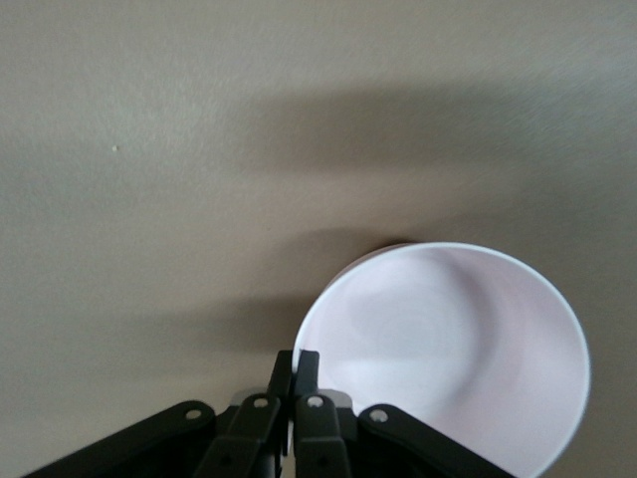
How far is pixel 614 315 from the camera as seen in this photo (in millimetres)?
182

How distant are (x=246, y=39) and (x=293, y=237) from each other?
81 millimetres

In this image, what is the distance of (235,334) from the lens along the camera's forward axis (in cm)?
18.4

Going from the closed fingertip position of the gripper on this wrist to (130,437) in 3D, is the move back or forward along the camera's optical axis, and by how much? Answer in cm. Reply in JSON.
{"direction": "back", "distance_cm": 6.5}

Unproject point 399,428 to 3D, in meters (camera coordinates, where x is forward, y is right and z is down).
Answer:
(0.104, 0.021, 0.050)

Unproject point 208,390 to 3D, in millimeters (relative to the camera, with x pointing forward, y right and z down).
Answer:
(193, -57, 74)

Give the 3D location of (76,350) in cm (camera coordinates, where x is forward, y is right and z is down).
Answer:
(18.6, -12.0, 5.2)

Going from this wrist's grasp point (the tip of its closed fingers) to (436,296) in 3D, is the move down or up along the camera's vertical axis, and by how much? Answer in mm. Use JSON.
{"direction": "up", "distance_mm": 37}

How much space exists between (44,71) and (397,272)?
0.168 metres

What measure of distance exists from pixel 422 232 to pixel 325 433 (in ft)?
0.327

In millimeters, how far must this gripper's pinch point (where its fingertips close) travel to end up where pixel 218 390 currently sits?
52

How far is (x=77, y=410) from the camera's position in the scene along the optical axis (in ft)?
0.643

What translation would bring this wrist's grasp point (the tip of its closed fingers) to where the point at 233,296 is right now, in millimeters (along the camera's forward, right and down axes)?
(14, -30, -38)

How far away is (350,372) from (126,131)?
0.489 ft

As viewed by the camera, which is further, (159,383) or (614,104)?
(159,383)

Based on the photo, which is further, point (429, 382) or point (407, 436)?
point (429, 382)

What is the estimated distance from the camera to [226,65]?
0.151 meters

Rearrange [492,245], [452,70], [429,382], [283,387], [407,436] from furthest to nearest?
[429,382], [492,245], [452,70], [283,387], [407,436]

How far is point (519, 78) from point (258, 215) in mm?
120

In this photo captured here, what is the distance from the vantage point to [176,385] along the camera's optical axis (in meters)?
0.192

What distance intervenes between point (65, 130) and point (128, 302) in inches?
3.09

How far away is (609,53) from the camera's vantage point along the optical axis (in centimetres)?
15.0

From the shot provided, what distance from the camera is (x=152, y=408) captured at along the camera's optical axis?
0.196m

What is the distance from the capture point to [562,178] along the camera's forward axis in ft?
0.537

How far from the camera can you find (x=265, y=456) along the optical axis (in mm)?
99

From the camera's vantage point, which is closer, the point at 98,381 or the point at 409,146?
the point at 409,146

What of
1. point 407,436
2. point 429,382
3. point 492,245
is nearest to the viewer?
point 407,436
